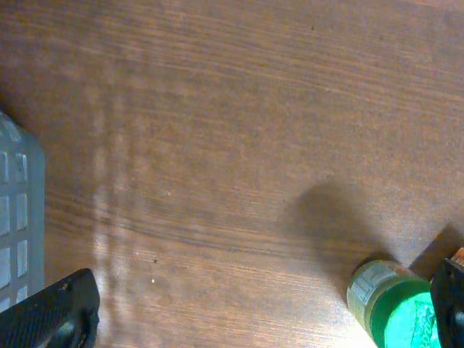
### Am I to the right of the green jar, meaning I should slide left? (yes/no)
no

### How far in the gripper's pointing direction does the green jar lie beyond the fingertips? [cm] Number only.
10.1

